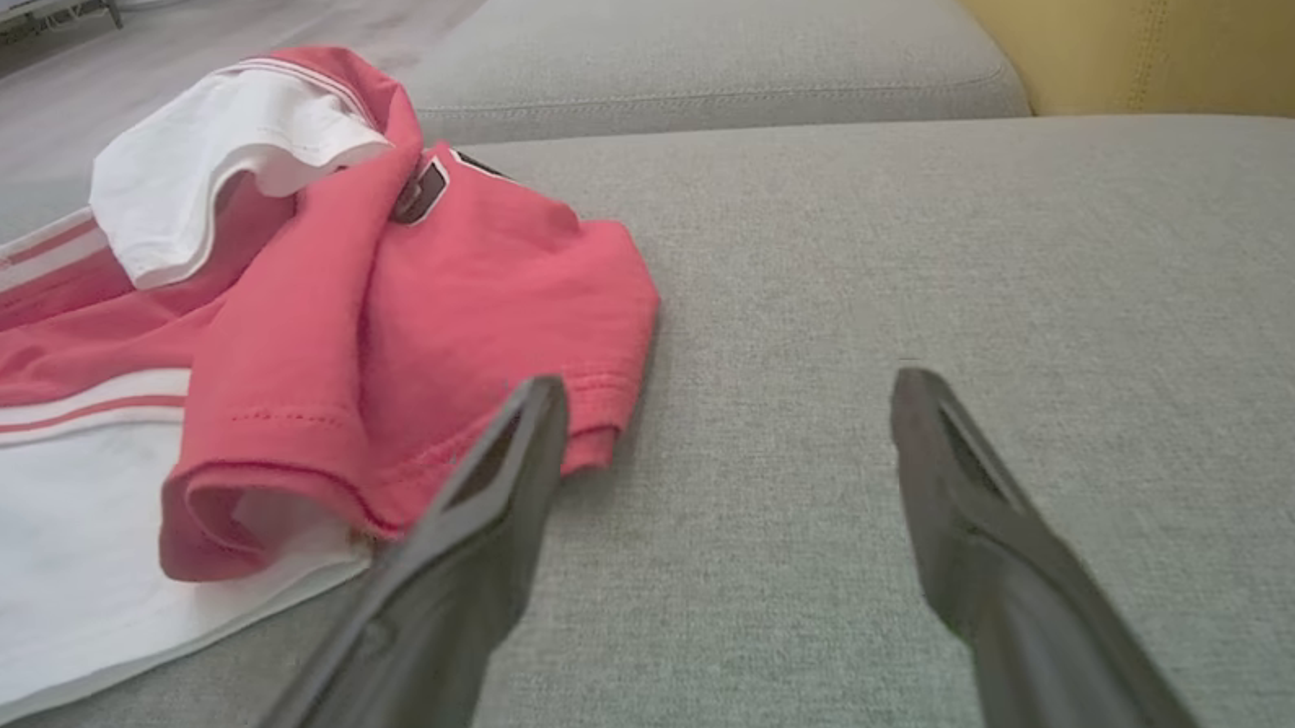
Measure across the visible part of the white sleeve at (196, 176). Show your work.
Actual size ≈ 10.5 cm
Edge pixels: (106, 236), (328, 90)
Size in pixels = √((328 - 106)² + (236 - 90)²) = 266 px
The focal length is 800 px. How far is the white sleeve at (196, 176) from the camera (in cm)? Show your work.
Distance = focal length × actual size / size in pixels = 800 × 10.5 / 266 = 31.6 cm
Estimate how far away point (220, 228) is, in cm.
28.1
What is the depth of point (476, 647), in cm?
8.0
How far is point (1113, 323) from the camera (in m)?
0.267
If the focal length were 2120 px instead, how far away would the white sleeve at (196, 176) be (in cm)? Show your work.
Distance = focal length × actual size / size in pixels = 2120 × 10.5 / 266 = 83.7 cm
